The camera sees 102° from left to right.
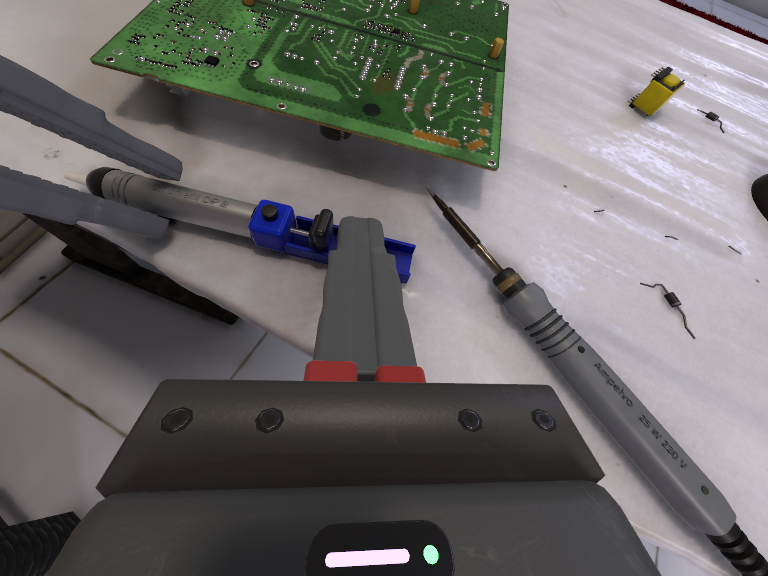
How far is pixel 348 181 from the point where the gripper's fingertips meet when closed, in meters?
0.058

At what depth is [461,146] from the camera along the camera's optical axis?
0.191 m

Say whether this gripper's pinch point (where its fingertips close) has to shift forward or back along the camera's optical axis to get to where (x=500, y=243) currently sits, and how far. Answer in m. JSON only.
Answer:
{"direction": "forward", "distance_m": 0.036}

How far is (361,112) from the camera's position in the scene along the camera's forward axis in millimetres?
191

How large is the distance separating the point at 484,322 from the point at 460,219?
0.206 ft

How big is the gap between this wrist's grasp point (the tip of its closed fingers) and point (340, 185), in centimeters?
5.5

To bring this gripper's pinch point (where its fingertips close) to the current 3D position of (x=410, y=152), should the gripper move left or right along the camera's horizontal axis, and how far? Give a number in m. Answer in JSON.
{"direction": "right", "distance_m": 0.032}

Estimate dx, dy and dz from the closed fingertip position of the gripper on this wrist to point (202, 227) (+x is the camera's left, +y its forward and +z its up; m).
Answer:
(0.090, 0.012, 0.005)

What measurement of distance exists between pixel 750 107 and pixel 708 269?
9.68 inches

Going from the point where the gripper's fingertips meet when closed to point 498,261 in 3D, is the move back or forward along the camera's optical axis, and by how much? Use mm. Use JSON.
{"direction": "forward", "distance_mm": 30}

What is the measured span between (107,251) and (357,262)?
0.608 meters

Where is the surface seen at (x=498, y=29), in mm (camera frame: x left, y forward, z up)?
(-93, 254, 211)

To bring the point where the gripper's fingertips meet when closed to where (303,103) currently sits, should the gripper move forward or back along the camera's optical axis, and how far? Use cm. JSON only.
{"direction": "forward", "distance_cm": 2.2}

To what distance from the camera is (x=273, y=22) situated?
216 mm

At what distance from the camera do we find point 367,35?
22.5 centimetres

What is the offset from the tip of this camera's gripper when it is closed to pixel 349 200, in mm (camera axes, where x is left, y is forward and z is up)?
(9, 34, 26)

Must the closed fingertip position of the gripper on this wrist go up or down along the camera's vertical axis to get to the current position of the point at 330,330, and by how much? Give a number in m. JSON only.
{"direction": "down", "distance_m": 0.042}

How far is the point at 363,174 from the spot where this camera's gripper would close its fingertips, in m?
0.064

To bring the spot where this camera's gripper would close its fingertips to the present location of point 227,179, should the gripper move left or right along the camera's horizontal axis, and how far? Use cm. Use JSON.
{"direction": "left", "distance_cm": 8.4}

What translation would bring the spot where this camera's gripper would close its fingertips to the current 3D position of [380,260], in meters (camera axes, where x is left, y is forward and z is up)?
(-0.011, -0.040, -0.019)
